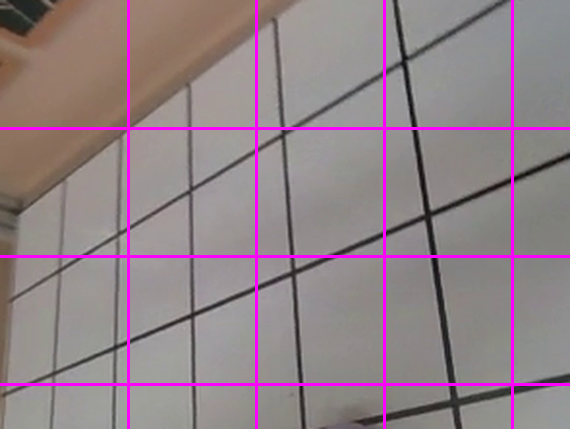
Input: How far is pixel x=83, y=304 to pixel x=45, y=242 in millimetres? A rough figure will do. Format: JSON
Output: {"estimate_mm": 119}
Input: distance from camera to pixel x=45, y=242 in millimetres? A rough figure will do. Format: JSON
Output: {"estimate_mm": 743}
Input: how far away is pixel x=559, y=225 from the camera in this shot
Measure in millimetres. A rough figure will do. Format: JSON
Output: {"estimate_mm": 360}
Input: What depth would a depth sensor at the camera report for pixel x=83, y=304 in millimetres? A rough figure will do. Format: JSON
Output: {"estimate_mm": 655}
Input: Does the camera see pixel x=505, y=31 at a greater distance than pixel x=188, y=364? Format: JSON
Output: {"estimate": false}
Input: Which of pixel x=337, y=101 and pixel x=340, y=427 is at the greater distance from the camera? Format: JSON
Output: {"estimate": "pixel x=337, y=101"}
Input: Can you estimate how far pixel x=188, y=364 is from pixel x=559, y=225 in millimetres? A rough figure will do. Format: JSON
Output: {"estimate_mm": 272}
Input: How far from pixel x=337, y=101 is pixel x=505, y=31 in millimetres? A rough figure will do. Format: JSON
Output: {"estimate_mm": 115}
